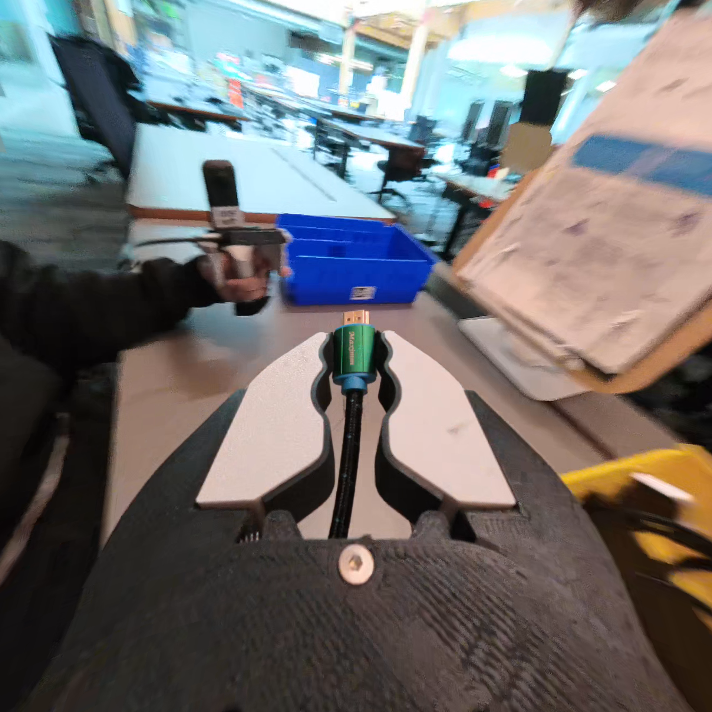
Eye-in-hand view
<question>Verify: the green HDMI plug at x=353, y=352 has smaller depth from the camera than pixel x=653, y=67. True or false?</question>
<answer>true</answer>
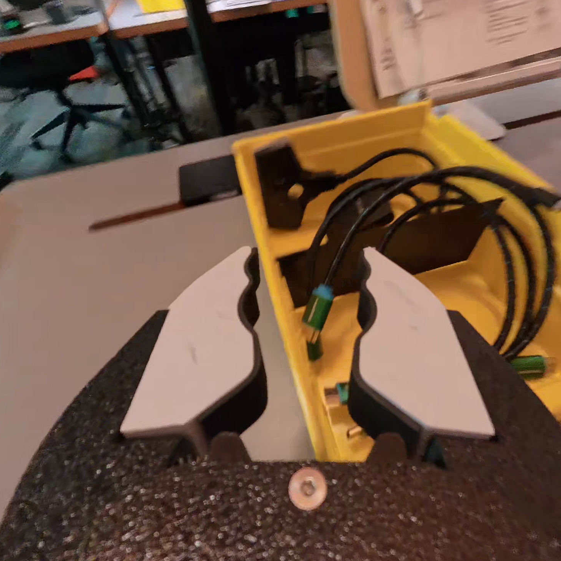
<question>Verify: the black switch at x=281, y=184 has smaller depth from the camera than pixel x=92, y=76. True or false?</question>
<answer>true</answer>
